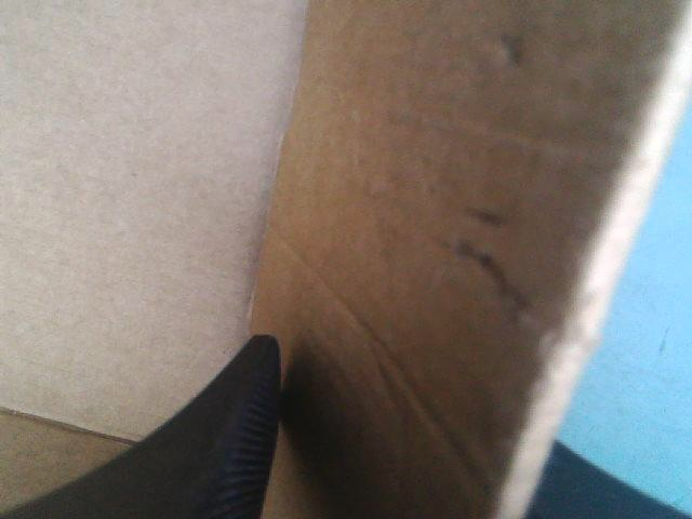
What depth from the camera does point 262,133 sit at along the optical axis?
15.3 centimetres

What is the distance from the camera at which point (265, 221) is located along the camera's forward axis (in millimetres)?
157

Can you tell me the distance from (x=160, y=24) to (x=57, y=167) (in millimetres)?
52

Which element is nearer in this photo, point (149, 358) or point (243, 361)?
point (243, 361)

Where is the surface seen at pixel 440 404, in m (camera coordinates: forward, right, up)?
(0.075, 0.013, -0.024)

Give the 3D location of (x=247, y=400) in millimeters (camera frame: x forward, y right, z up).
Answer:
(90, -16, -28)

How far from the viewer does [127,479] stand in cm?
6.7

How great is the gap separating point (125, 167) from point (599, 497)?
0.471ft

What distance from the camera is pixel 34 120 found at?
0.158 m

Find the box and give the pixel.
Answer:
(433, 216)

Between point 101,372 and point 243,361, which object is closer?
point 243,361

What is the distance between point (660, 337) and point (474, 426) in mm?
116

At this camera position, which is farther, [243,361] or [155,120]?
[155,120]

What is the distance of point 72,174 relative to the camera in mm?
160

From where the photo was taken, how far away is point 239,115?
0.152 meters

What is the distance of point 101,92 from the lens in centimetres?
15.5

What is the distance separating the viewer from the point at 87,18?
150 mm

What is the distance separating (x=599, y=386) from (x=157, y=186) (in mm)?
146
